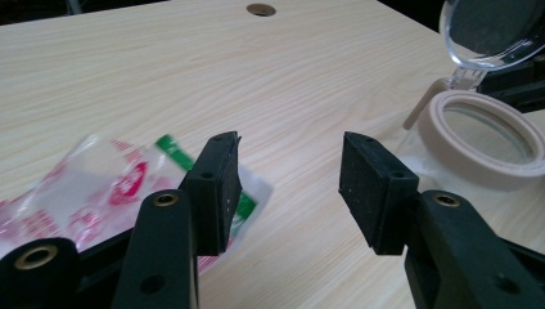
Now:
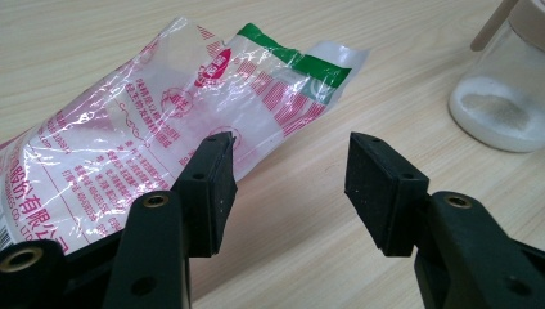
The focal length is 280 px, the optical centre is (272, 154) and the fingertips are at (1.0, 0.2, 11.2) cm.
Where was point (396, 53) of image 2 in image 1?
[333, 123]
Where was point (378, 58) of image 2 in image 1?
[314, 131]
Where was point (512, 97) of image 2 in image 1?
[435, 175]
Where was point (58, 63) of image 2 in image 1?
out of view
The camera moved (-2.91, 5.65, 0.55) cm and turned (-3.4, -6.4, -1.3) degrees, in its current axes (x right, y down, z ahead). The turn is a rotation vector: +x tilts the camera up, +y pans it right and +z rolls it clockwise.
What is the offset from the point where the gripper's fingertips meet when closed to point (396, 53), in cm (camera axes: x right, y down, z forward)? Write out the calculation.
Match in image 1: (333, 123)
Lens distortion: small
Without the rotation = (333, 123) rotated by (3.4, 6.4, 1.3) degrees = (368, 107)
Shift in y = 107 − 53 = 54 px
Pixels from centre = 107 − 154 = -47 px
Depth = (focal length × move down − pixels from centre × move ahead) / shift = (280 × 5.65 − (-47) × 0.55) / 54 = (1582 − (-25.85)) / 54 = 1607.85 / 54 = 29.8 cm
Right of the camera ≈ 13.3 cm
Down from the camera ≈ -10.9 cm
Offset = (right, down, depth) − fingertips = (13.3, -10.9, 29.8) − (1.0, 0.2, 11.2) = (12.3, -11.1, 18.6) cm
Between the fingers? no
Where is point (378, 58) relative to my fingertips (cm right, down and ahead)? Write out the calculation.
Match in image 1: (314, 131)
Lens distortion: small
Without the rotation = (314, 131) rotated by (3.4, 6.4, 1.3) degrees = (348, 115)
Shift in y = 115 − 58 = 57 px
Pixels from centre = 115 − 154 = -39 px
Depth = (focal length × move down − pixels from centre × move ahead) / shift = (280 × 5.65 − (-39) × 0.55) / 57 = (1582 − (-21.45)) / 57 = 1603.45 / 57 = 28.1 cm
Right of the camera = (x − centre x) × depth / focal length = (378 − 272) × 28.1 / 280 = 10.6 cm
Down from the camera = (y − centre y) × depth / focal length = (58 − 154) × 28.1 / 280 = -9.6 cm
Offset = (right, down, depth) − fingertips = (10.6, -9.6, 28.1) − (1.0, 0.2, 11.2) = (9.6, -9.8, 16.9) cm
Between the fingers? no
